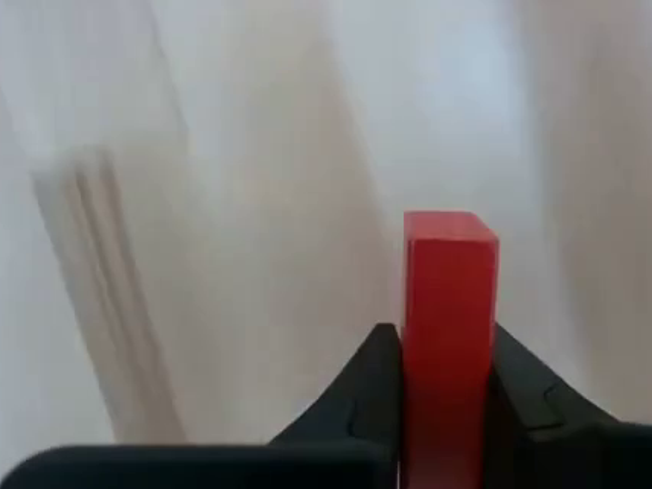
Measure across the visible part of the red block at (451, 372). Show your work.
Physical size ≈ 1.4 cm
Edges: (405, 371), (490, 373)
Apparent size = √((490 − 405)² + (373 − 371)²) = 85 px
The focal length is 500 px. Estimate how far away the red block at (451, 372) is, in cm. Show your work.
Distance from the camera = focal length × physical size / apparent size = 500 × 1.4 / 85 = 8.2 cm
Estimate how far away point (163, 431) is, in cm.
14.2
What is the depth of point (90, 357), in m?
0.140
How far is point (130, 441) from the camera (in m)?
0.142
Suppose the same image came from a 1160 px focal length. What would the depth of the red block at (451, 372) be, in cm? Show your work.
Distance from the camera = focal length × physical size / apparent size = 1160 × 1.4 / 85 = 19.1 cm
